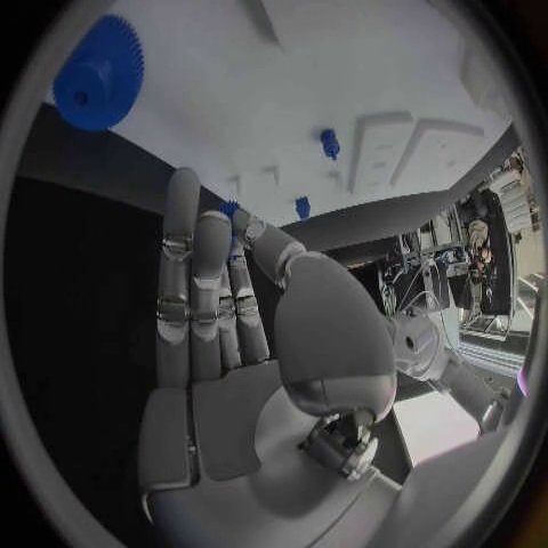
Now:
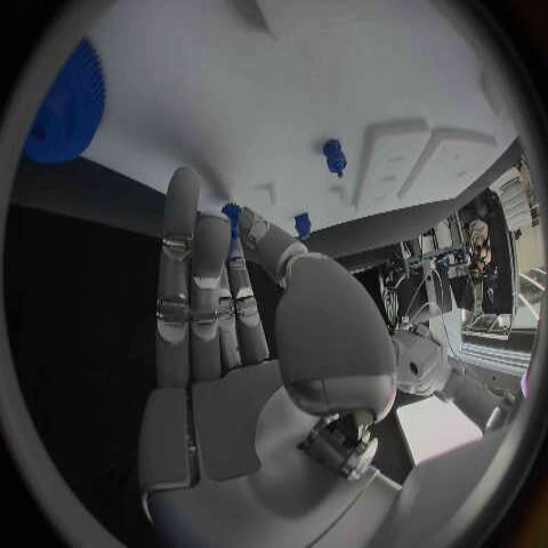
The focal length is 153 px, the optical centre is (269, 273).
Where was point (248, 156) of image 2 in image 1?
[255, 142]
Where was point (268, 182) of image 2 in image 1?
[272, 164]
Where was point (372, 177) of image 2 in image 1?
[365, 164]
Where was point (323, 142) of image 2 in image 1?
[320, 131]
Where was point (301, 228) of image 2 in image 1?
[302, 212]
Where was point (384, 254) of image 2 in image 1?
[383, 248]
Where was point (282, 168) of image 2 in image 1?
[284, 153]
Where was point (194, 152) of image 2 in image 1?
[210, 136]
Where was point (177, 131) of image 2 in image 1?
[197, 117]
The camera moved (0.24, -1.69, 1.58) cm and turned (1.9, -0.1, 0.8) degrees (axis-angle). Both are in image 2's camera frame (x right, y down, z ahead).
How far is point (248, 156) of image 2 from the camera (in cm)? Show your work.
Same point in image 1: (255, 142)
Lens distortion: too large to triangulate
Depth ≈ 9.5 cm
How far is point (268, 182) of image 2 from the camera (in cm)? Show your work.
Same point in image 1: (272, 164)
Lens distortion: too large to triangulate
Depth ≈ 12.5 cm
